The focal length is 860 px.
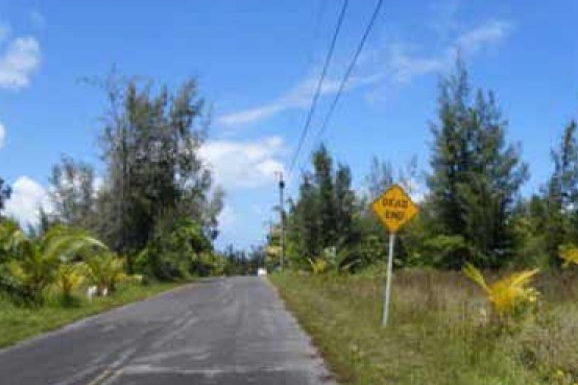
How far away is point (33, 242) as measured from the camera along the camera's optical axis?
27.5 meters

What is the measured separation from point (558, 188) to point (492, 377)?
27.2 metres

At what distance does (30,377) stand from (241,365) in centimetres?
323

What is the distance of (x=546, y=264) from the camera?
33660mm

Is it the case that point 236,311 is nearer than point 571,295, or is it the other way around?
point 571,295

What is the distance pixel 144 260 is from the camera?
173 feet

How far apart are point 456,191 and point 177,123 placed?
22.2 metres

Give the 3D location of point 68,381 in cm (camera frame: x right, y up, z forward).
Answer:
(-314, -269, 1231)

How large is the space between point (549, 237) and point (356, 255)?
54.7 ft

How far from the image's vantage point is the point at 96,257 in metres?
36.3

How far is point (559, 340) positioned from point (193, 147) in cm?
4383

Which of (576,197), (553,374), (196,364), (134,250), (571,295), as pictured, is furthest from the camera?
(134,250)

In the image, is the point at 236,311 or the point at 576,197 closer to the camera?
the point at 236,311

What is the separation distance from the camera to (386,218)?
1888cm

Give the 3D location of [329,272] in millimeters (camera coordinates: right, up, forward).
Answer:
(2156, -4312, 46412)

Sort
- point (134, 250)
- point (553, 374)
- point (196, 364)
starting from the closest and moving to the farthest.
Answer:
point (553, 374), point (196, 364), point (134, 250)

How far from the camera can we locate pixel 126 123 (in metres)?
51.5

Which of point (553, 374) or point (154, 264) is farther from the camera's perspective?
point (154, 264)

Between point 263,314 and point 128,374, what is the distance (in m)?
11.9

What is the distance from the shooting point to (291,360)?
1423 cm

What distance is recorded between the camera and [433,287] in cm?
2379

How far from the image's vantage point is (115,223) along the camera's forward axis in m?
51.0

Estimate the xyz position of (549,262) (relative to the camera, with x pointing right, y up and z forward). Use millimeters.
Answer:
(10209, -2742, 33942)
